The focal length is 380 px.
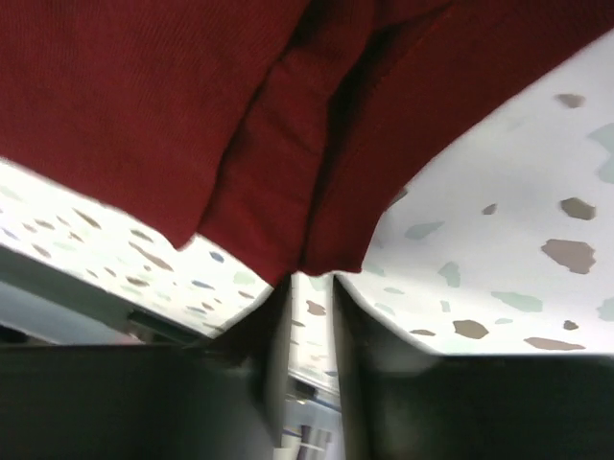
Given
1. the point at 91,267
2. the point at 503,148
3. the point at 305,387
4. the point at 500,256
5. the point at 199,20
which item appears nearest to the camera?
the point at 199,20

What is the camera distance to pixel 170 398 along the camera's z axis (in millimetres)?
31

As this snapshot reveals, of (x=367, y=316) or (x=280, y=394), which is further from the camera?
(x=367, y=316)

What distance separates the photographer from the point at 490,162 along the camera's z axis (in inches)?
3.71

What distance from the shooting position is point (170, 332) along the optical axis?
13.34 inches

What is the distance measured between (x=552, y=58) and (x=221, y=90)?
2.58 inches

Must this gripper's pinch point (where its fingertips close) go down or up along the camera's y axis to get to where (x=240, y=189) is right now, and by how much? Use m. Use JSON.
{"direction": "up", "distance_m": 0.032}

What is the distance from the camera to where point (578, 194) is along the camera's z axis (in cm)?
9.5

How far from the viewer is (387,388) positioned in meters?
0.044

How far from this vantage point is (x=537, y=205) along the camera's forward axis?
0.102 metres

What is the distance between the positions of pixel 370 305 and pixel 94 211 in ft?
0.476

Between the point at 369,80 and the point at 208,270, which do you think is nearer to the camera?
the point at 369,80

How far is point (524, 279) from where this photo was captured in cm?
13.2

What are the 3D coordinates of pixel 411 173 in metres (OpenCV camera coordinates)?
(0.026, -0.017, 0.101)

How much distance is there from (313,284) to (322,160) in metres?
0.097

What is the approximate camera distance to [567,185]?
93mm

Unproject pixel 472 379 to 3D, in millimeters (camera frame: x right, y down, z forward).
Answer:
(14, 12, 32)

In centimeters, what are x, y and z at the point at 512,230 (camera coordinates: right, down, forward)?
(6.0, -0.2, 11.3)

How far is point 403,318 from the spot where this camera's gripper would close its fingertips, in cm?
6.4

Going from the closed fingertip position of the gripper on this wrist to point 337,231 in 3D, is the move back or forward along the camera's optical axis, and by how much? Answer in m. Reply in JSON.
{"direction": "back", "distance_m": 0.025}

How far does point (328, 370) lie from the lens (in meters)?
0.322

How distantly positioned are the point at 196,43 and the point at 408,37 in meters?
0.041

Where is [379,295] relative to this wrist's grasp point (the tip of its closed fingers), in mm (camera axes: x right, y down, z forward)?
(31, 10, 25)

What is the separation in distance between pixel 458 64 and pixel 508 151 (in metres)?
0.028

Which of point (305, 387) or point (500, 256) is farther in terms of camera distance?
point (305, 387)

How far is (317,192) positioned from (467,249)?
0.057m

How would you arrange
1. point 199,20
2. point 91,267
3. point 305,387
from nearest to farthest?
1. point 199,20
2. point 91,267
3. point 305,387
